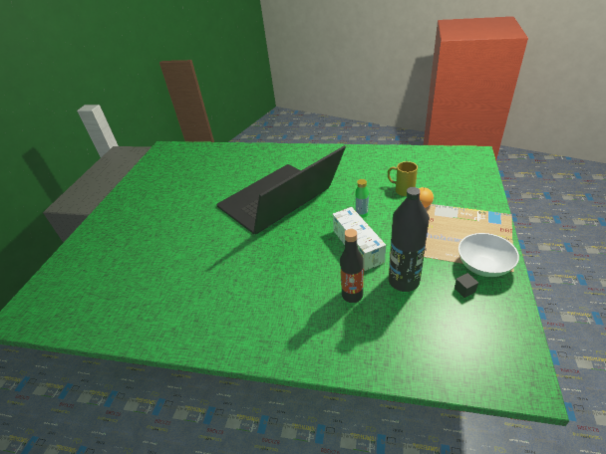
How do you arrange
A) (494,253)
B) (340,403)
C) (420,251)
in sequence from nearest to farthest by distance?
(420,251), (494,253), (340,403)

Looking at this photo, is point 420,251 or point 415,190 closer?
point 415,190

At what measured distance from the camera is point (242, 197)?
4.866ft

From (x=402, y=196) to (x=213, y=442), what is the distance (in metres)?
1.299

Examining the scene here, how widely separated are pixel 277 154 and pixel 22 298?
3.420ft

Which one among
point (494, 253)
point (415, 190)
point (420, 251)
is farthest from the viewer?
point (494, 253)

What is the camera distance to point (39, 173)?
2.361m

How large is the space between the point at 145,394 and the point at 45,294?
2.951ft

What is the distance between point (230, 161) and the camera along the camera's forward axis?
5.612 ft

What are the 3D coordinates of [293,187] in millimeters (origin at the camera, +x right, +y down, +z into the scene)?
(-30, -124, 1259)

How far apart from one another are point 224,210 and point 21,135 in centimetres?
157.3

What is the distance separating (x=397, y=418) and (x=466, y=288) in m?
0.939

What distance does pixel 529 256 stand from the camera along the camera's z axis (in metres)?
2.313

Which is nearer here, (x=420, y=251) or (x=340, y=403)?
(x=420, y=251)

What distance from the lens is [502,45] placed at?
6.984 ft

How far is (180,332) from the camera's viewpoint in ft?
3.497

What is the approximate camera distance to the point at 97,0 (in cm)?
237.7

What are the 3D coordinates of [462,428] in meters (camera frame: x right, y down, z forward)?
(0.665, 0.838, 1.641)

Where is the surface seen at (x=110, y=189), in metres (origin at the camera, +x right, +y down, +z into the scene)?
(-0.818, -0.159, 1.694)

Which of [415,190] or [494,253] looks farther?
[494,253]

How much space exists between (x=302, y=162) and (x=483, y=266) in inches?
32.47

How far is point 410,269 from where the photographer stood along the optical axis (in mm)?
1034

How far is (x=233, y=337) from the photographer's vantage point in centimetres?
103.8
